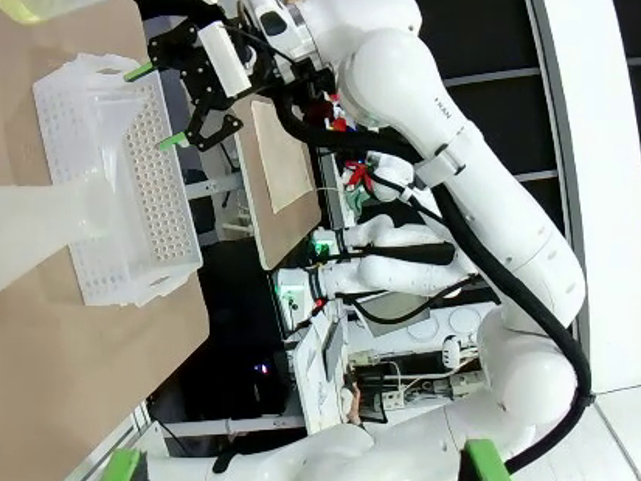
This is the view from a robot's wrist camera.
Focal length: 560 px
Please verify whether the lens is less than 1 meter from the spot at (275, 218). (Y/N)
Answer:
N
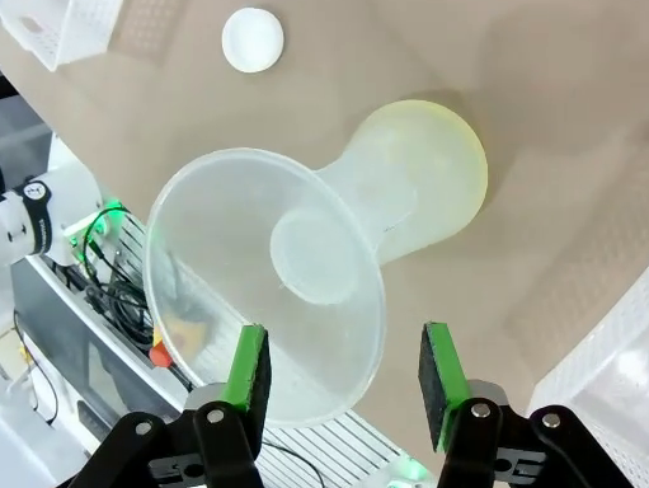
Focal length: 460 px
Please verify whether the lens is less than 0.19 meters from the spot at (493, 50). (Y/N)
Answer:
N
